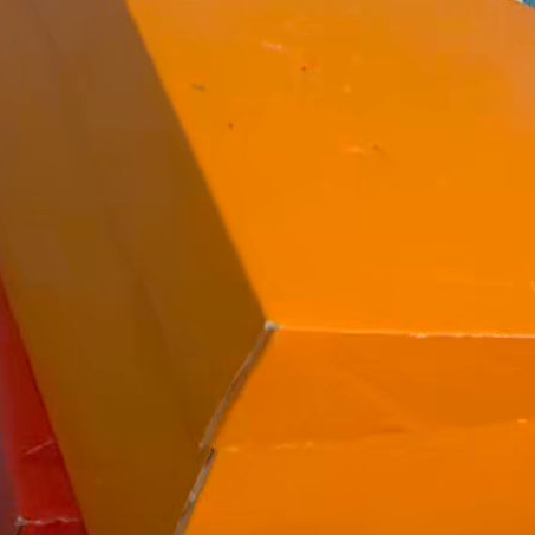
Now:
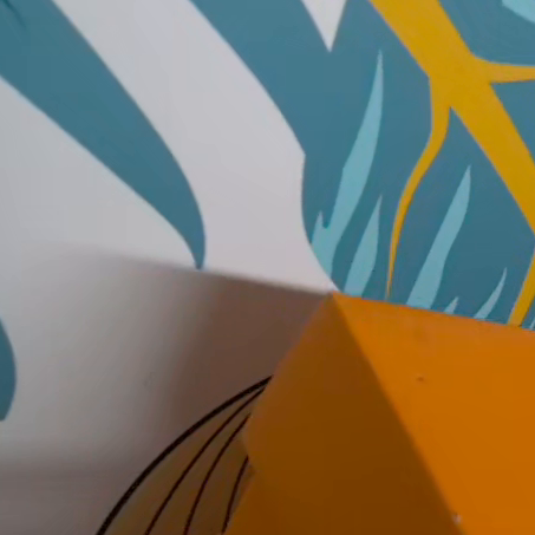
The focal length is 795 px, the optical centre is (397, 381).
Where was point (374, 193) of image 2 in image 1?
out of view
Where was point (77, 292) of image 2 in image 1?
out of view
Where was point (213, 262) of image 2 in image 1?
out of view
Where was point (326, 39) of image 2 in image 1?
out of view
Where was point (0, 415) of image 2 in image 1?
out of view
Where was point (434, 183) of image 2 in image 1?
out of view
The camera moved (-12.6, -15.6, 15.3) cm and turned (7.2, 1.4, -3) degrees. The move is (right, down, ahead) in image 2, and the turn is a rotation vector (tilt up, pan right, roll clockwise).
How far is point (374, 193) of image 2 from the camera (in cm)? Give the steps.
In image 1: out of view, so can't triangulate
Depth by eye ≈ 22.3 cm
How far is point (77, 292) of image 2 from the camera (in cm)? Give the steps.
In image 1: out of view, so can't triangulate
Depth by eye ≈ 18.4 cm
